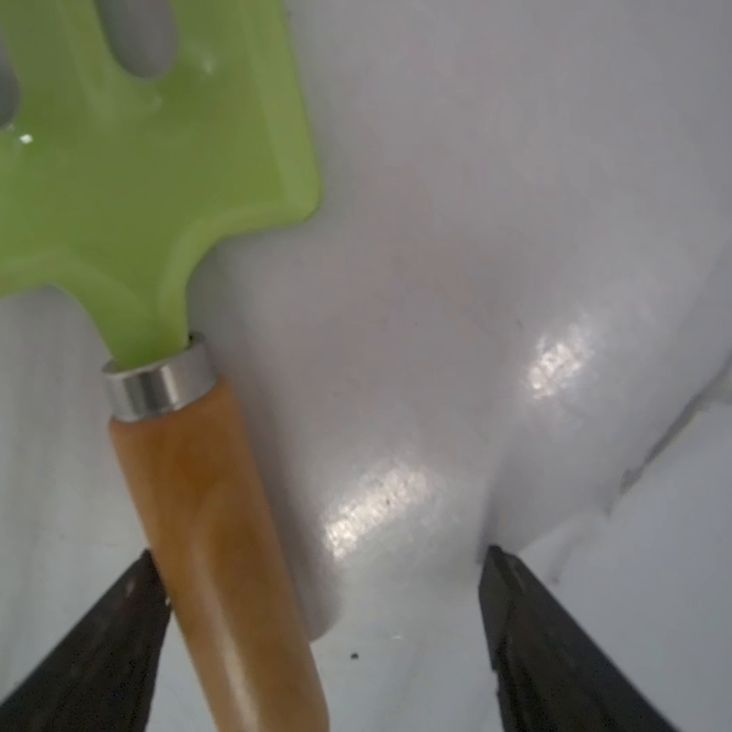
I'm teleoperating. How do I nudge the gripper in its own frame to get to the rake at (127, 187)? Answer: Left by 1.3 in, up by 2.8 in, forward by 0.5 in.
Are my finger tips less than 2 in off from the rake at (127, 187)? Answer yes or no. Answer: No.
